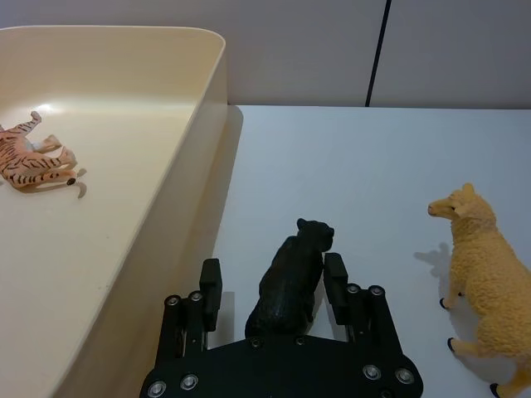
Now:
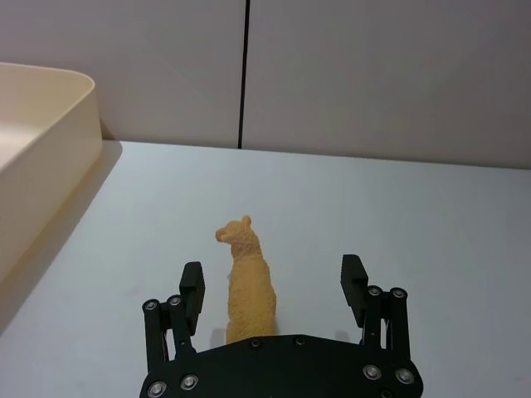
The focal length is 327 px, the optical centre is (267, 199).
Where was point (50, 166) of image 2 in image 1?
[204, 132]
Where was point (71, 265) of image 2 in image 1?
[234, 243]
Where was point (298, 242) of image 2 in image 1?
hidden
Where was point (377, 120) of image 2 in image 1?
out of view
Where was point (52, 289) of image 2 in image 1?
[223, 270]
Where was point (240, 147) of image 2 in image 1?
[367, 105]
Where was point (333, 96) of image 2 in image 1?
[495, 33]
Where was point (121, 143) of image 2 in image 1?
[239, 108]
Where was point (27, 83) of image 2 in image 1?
[148, 45]
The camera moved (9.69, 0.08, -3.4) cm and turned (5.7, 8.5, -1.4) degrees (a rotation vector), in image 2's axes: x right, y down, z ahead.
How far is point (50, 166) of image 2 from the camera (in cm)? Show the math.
In image 1: (204, 132)
Lens distortion: small
Corrected for the turn = (204, 132) rotated by (-5.7, -8.5, 1.4) degrees = (155, 161)
Shift in x = 155 - 50 = 105 px
Pixels from centre = 155 - 267 = -112 px
Depth = (focal length * move right - pixels from centre * move ahead) / shift = (327 * 9.69 - (-112) * (-3.4)) / 105 = (3168.63 - 380.8) / 105 = 2787.83 / 105 = 26.6 cm
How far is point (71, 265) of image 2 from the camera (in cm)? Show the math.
In image 1: (234, 243)
Lens distortion: small
Corrected for the turn = (234, 243) rotated by (-5.7, -8.5, 1.4) degrees = (181, 277)
Shift in x = 181 - 71 = 110 px
Pixels from centre = 181 - 267 = -86 px
Depth = (focal length * move right - pixels from centre * move ahead) / shift = (327 * 9.69 - (-86) * (-3.4)) / 110 = (3168.63 - 292.4) / 110 = 2876.23 / 110 = 26.1 cm
